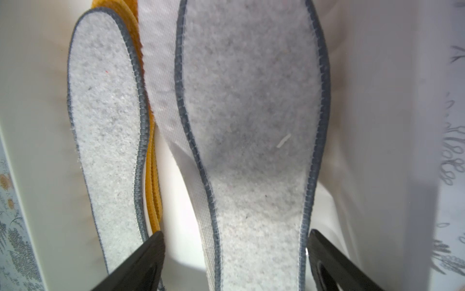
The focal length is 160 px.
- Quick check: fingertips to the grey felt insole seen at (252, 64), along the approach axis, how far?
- 3.1 cm
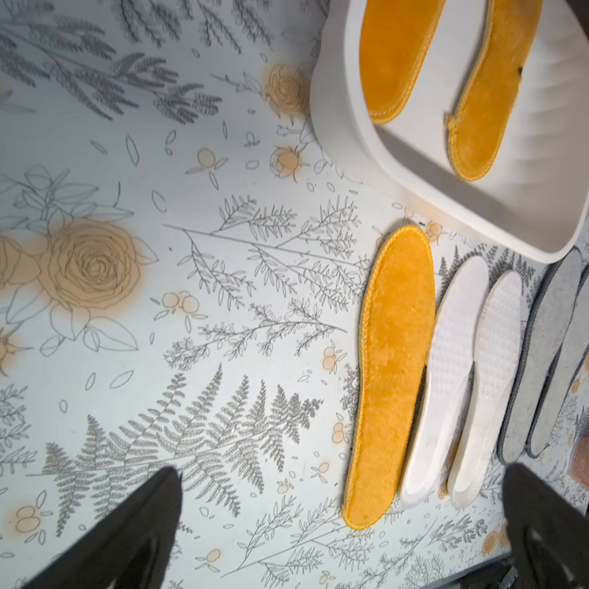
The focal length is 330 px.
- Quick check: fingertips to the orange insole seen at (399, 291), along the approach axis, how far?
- 17.3 cm
